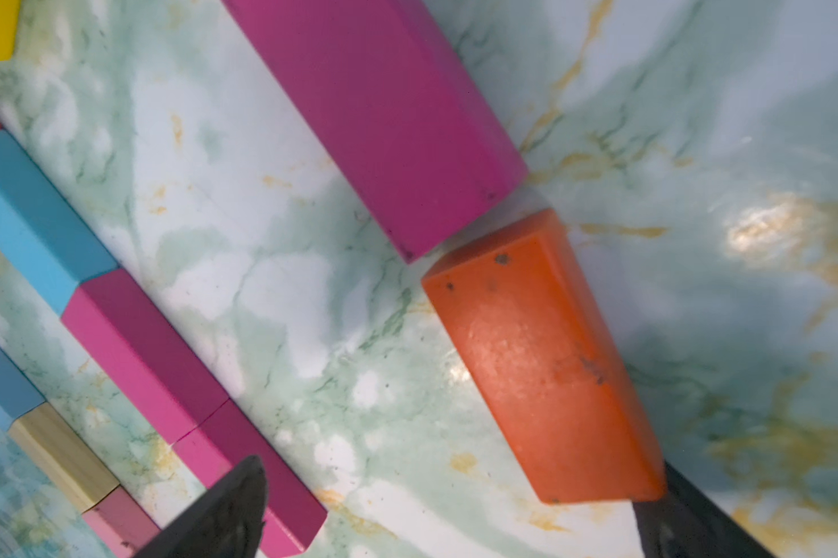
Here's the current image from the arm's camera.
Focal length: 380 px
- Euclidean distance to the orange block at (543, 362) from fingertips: 44 mm
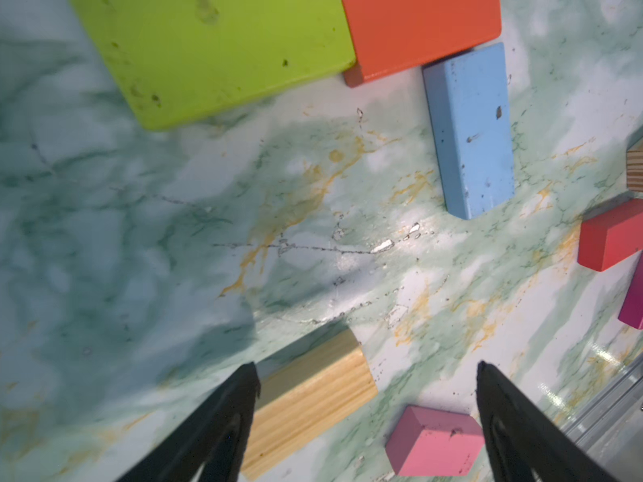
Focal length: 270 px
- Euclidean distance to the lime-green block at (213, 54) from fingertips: 102 mm
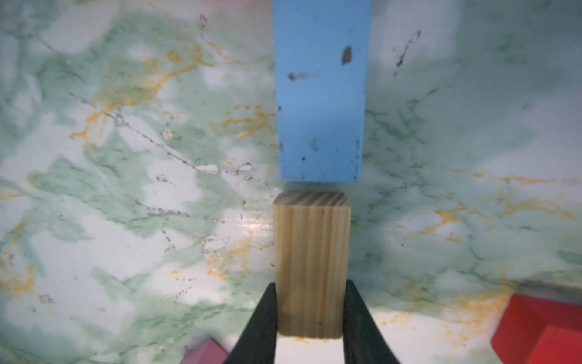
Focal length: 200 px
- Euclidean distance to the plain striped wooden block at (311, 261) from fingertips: 27 mm
